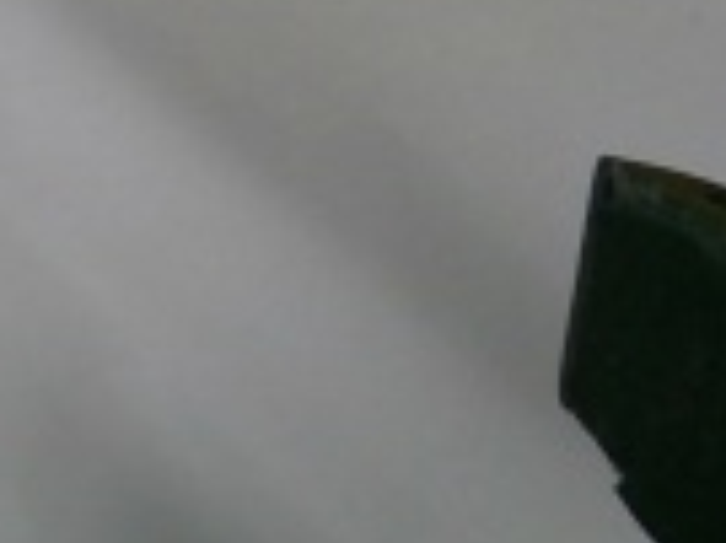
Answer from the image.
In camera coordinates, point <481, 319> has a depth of 0.175 meters.
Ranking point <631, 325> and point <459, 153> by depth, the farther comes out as point <459, 153>.
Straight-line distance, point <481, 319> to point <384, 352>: 0.015 meters.
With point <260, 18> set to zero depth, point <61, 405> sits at -0.033 meters.
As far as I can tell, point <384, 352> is 0.171 meters from the camera.
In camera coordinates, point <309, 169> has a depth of 0.182 meters.
